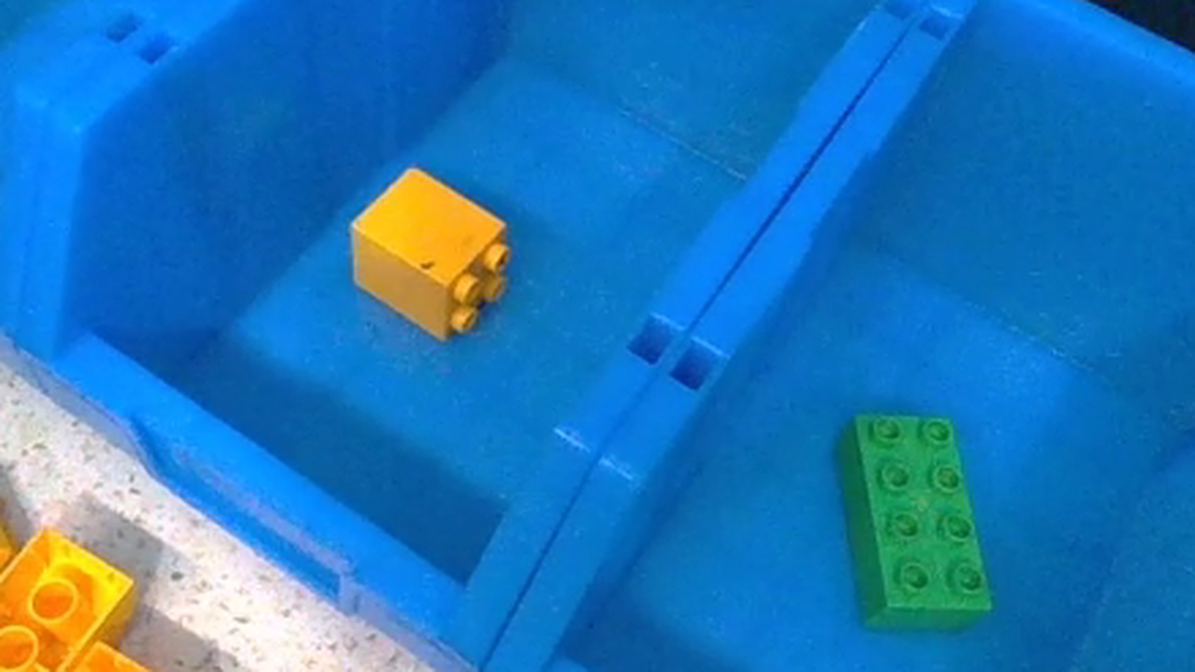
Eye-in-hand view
**Which side of the green eight-stud brick at (915,518) needs a block so the yellow-orange cube at (431,251) can't slide sideways into it, left or right, from the camera's view?**
left

**Cropping in from just one edge, from which edge, top or bottom, would the green eight-stud brick at (915,518) survive longer than the yellow-orange cube at (431,251)?**
top

**If the camera image were flipped horizontally, on which side of the yellow-orange cube at (431,251) would the green eight-stud brick at (915,518) appear, right or left?**
left

